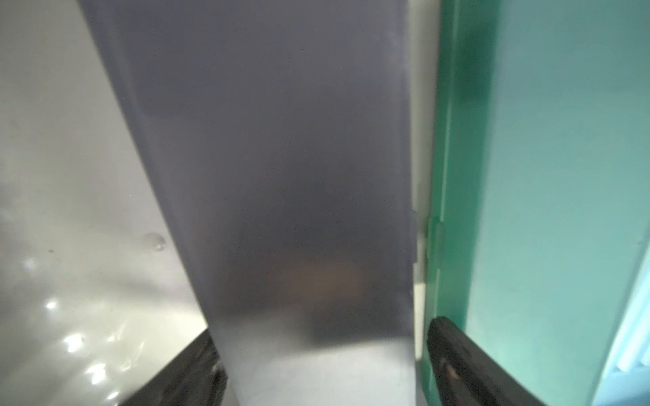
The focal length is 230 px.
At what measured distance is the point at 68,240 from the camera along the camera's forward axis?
0.292 feet

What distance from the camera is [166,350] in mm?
109

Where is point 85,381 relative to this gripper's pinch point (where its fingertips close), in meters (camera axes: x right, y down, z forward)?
(-0.114, 0.029, 0.011)

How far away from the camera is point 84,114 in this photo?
0.08 metres

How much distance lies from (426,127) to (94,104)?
118 mm

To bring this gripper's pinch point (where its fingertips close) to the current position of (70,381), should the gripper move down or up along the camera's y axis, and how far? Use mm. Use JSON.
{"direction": "down", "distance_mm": 26}

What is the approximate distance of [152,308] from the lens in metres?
0.10

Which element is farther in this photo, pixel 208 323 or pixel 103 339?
pixel 103 339

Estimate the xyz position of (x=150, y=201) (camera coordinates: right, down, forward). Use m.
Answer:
(-0.068, 0.000, 0.087)

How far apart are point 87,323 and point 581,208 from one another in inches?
8.31

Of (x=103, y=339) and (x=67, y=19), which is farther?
(x=103, y=339)

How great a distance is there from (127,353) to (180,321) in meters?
0.03

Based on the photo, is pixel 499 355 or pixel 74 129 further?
pixel 499 355

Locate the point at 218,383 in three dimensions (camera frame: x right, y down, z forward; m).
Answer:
(-0.040, 0.064, 0.084)

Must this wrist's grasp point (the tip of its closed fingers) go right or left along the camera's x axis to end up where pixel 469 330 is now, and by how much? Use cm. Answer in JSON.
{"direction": "right", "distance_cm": 6.3}

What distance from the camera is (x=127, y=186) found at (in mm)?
85

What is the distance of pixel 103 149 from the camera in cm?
8.0

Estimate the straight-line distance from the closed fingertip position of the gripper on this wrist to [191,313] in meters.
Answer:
0.06

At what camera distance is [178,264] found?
3.80 inches

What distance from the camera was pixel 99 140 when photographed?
7.9 centimetres

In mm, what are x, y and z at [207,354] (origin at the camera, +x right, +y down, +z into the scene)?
(-42, 51, 80)

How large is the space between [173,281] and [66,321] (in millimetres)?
51

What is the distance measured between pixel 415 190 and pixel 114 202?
0.392ft

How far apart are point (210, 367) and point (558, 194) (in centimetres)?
14.2

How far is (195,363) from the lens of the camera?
0.240 feet
